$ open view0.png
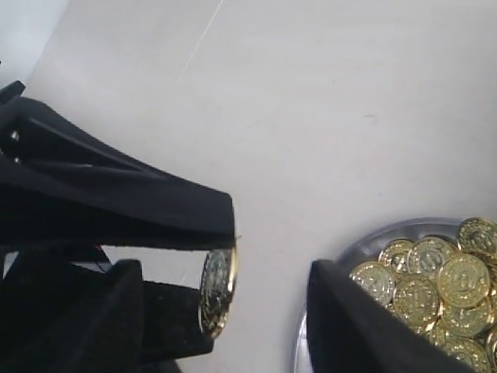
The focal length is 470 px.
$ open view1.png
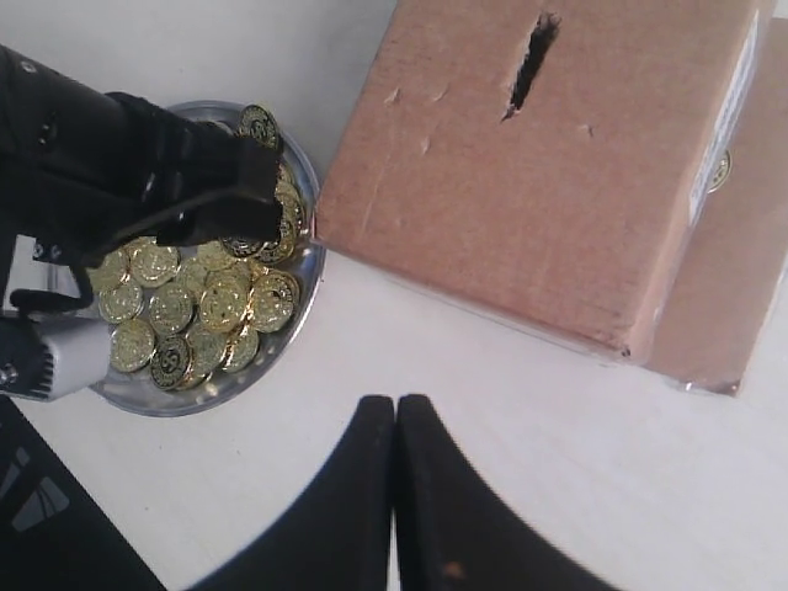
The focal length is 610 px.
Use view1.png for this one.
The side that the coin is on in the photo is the left.
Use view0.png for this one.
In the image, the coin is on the right.
